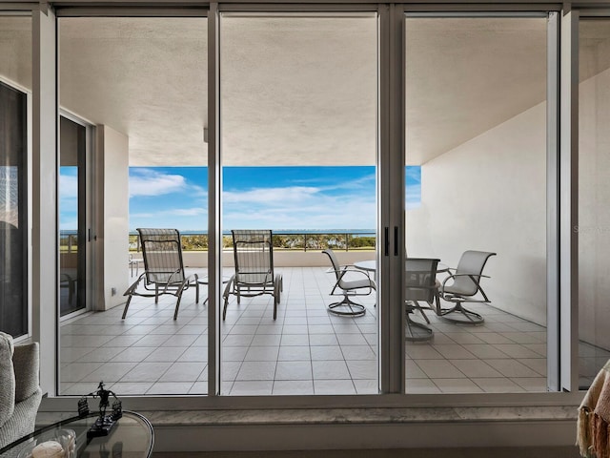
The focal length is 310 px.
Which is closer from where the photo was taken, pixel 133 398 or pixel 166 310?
pixel 133 398

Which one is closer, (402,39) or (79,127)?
(402,39)

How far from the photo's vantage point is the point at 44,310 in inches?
72.6

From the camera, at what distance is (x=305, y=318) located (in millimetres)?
2668

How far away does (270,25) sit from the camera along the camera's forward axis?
2.05 metres

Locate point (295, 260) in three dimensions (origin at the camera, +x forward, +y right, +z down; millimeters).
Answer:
(3016, -89, 306)

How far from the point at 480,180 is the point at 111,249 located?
105 inches

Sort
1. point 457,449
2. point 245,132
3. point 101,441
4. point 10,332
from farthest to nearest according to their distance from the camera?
point 245,132 → point 10,332 → point 457,449 → point 101,441

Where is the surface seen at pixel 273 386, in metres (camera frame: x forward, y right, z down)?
(1.99, -0.21, 1.02)

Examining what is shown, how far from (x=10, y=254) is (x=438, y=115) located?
10.1 ft

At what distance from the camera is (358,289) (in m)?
2.41

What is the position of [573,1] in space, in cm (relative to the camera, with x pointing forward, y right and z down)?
(184, 162, -137)

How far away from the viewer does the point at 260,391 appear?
6.34 feet

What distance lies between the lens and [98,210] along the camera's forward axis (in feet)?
7.31

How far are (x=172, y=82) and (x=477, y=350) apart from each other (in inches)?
111

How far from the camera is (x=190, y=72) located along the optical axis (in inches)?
86.0

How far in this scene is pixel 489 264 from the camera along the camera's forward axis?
6.75ft

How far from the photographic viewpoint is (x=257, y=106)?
9.96 feet

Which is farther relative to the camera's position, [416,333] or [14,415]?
[416,333]

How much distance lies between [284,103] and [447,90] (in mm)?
1681

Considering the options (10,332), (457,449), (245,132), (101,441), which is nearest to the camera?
(101,441)

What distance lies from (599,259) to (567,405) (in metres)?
0.94

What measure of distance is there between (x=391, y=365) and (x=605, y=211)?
1.70 meters
